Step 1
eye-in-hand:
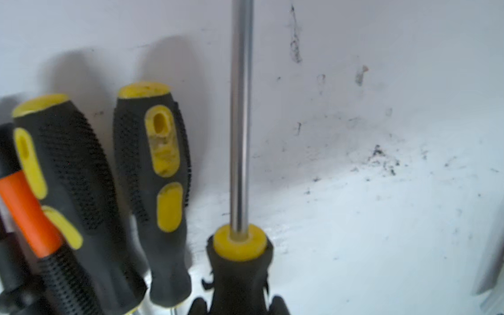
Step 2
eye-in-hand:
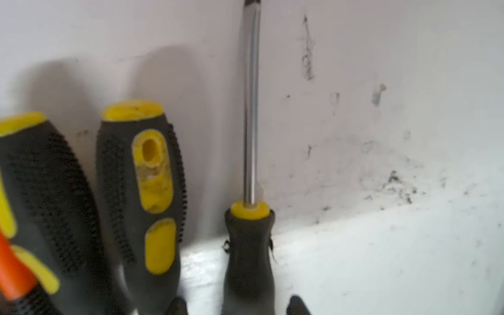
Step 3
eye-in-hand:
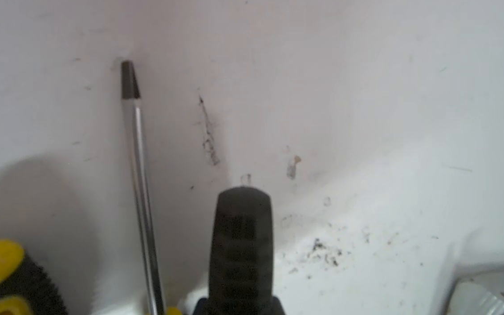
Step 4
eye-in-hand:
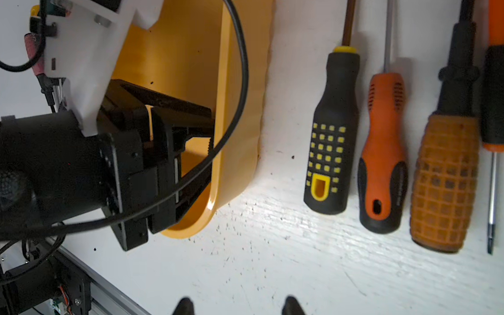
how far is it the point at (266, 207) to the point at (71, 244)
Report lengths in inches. about 14.1 inches
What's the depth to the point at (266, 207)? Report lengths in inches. about 9.4 inches
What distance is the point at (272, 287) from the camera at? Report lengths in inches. about 9.8 inches
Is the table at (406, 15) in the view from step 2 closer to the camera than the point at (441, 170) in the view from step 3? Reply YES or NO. YES
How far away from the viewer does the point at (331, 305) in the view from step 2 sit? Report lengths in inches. about 5.4 inches
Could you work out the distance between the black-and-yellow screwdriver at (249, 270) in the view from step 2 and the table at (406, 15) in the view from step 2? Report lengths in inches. about 4.0 inches
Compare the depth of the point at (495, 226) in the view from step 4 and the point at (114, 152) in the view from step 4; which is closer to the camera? the point at (114, 152) in the view from step 4
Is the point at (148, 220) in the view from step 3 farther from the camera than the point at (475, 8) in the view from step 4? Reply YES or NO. NO
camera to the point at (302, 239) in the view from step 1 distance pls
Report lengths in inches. about 5.7 inches
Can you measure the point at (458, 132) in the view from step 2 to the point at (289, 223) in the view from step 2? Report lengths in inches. about 3.1 inches
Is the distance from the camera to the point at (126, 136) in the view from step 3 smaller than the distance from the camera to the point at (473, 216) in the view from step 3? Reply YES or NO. YES
